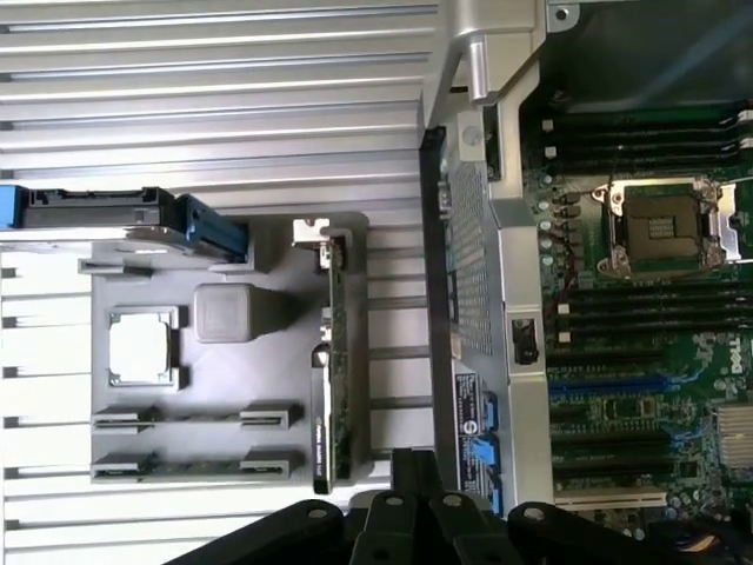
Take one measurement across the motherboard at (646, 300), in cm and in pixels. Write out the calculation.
Real size ≈ 31.8 cm
Edge pixels: (636, 111), (659, 536)
Size in pixels = √((659 − 636)² + (536 − 111)²) = 426 px
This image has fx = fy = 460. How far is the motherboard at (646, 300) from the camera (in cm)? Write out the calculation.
Depth = focal length × real size ÷ size in pixels = 460 × 31.8 ÷ 426 = 34.3 cm
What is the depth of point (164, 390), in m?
0.350
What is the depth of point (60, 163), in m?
0.378
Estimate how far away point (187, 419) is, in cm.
35.0
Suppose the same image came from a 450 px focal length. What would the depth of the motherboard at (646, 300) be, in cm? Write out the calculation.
Depth = focal length × real size ÷ size in pixels = 450 × 31.8 ÷ 426 = 33.6 cm
